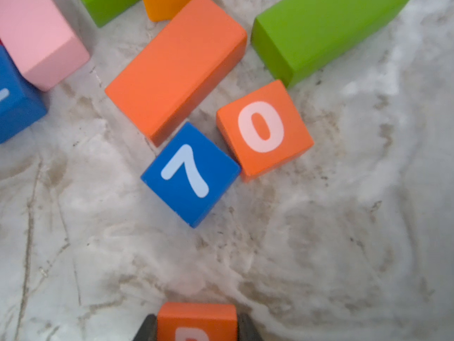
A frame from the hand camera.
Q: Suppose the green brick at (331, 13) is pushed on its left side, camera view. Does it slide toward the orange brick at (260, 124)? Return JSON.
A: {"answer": "no"}
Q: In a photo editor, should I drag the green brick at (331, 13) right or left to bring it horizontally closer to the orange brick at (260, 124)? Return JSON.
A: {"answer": "left"}
